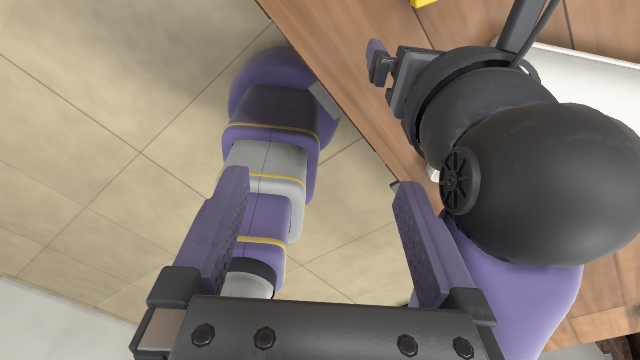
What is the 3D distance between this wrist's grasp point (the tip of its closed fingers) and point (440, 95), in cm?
7.4

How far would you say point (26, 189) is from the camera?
1.510m

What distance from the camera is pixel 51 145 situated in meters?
1.329

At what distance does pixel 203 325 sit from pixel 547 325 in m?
0.132

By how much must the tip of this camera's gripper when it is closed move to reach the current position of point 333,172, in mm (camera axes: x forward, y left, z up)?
(1287, -67, 42)

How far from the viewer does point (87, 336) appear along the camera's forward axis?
2267mm

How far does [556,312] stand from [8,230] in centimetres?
262.0

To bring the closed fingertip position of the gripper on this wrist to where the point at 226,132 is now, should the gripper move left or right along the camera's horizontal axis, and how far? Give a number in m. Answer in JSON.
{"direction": "left", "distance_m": 0.238}

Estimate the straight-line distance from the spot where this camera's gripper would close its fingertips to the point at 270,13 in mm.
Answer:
265

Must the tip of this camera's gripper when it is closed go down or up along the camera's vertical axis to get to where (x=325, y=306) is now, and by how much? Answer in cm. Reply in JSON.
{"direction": "down", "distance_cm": 2.7}

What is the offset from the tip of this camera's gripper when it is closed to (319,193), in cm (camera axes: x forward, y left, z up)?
(137.9, 0.5, -7.1)

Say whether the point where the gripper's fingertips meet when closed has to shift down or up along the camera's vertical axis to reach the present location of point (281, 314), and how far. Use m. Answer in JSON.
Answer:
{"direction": "down", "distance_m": 0.028}

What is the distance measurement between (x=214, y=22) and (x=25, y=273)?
7.942 ft

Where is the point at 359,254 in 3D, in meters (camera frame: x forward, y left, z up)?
(1.853, -0.265, -0.500)

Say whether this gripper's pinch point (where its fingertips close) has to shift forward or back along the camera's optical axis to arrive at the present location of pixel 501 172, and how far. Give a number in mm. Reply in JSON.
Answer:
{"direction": "back", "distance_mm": 39}

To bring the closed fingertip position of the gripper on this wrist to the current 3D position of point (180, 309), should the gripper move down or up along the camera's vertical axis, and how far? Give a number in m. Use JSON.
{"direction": "down", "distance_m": 0.030}

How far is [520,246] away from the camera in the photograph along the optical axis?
9.4 cm

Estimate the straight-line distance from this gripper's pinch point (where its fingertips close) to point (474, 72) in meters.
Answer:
0.090

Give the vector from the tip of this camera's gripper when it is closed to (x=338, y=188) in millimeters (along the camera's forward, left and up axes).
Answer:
(1355, -98, -42)

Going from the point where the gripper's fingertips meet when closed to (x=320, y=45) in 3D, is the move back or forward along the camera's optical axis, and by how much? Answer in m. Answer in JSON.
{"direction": "forward", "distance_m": 0.197}
